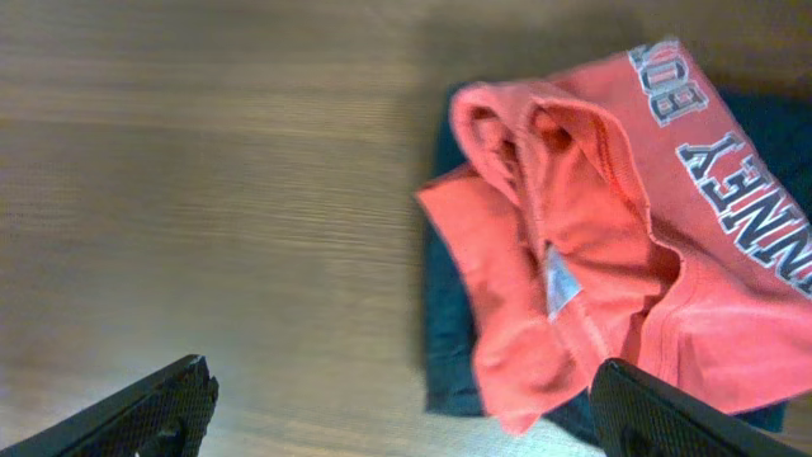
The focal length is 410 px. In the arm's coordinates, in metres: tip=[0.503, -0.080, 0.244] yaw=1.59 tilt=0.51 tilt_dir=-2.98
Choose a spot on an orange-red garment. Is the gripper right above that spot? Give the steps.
Orange-red garment: at (624, 229)
Where the gripper would land: (426, 298)
Gap right in the image ≈ 0.120 m
Gap up in the image ≈ 0.046 m
Image right, in the arm's axes = (cos(yaw), sin(yaw)) = (cos(1.59), sin(1.59)) = (-0.019, 1.000)
Image up, in the arm's axes = (-sin(yaw), cos(yaw)) = (-1.000, -0.019)
Move = gap right × image right + gap up × image up = 0.120 × (-0.019, 1.000) + 0.046 × (-1.000, -0.019) = (-0.048, 0.119) m
New position = tip + move = (0.503, -0.080) + (-0.048, 0.119) = (0.455, 0.039) m
Distance to move = √((-0.048)² + 0.119²) = 0.128 m
Lined up (within 0.02 m)? 0.128 ≥ 0.02, so no
